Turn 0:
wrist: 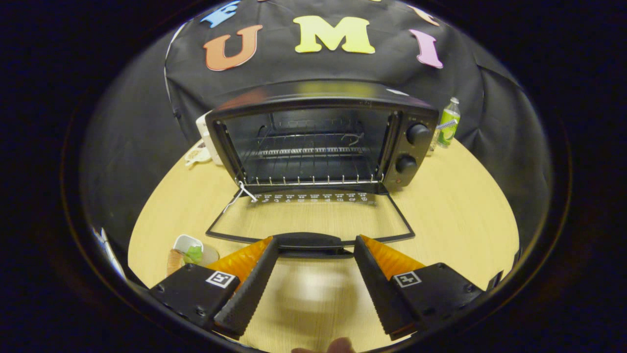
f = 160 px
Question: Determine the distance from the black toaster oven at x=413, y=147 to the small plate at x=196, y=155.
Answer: 602 mm

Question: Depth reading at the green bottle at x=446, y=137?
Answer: 372 mm

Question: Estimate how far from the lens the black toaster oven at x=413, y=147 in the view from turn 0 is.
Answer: 204 mm

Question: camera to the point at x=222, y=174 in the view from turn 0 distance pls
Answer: 360 mm

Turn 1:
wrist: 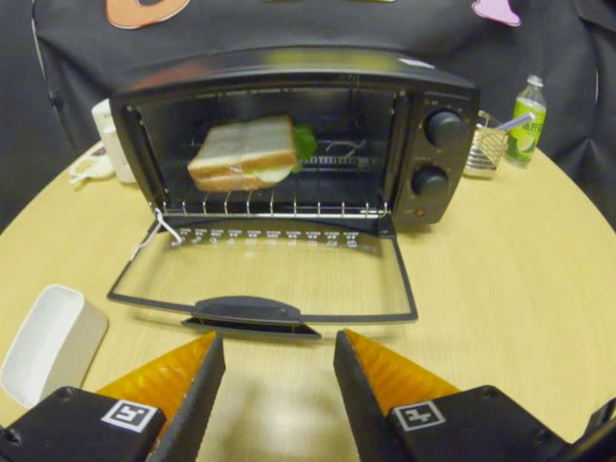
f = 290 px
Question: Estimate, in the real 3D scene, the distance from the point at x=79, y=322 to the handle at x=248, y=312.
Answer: 150 mm

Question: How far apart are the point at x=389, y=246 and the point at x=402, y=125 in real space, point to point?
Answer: 153 mm

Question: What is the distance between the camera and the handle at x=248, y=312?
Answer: 202 mm

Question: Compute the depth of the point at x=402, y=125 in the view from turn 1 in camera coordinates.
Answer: 217 mm

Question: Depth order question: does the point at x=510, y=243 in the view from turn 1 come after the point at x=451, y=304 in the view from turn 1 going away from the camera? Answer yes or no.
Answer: yes

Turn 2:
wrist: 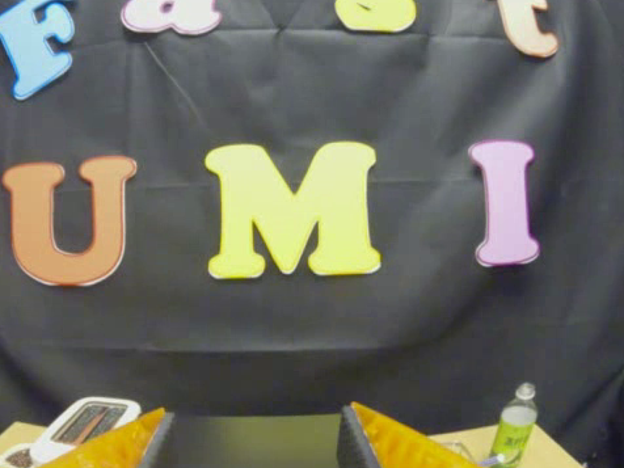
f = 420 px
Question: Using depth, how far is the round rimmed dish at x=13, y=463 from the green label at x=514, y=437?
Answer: 864 mm

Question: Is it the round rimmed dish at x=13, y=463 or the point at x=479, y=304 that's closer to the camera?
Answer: the round rimmed dish at x=13, y=463

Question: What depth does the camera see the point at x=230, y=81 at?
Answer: 870 mm

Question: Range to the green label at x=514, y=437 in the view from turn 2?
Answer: 546 mm

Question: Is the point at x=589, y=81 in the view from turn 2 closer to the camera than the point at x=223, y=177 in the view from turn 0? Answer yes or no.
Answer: no

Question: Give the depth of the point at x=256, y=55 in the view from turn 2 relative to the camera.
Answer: 873 mm

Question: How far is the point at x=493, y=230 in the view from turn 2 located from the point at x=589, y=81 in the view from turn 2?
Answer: 599 mm

